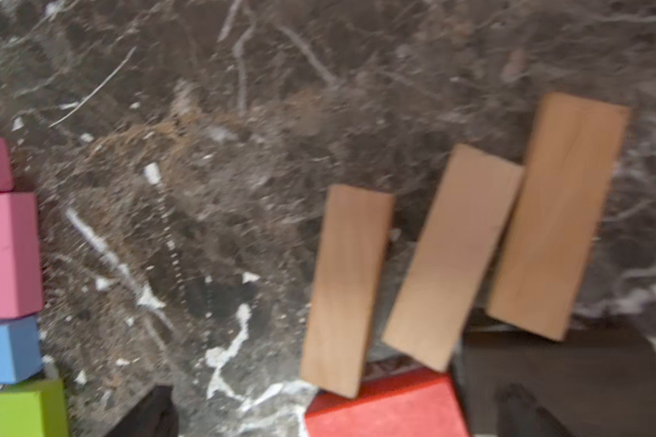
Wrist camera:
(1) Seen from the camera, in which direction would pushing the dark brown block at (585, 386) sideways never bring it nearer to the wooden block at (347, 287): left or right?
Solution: Right.
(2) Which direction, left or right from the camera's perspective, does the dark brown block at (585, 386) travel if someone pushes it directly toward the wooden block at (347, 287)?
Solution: Left.
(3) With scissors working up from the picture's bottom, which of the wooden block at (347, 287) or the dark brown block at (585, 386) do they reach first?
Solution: The dark brown block.
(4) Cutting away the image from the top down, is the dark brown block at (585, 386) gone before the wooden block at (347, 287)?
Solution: No.
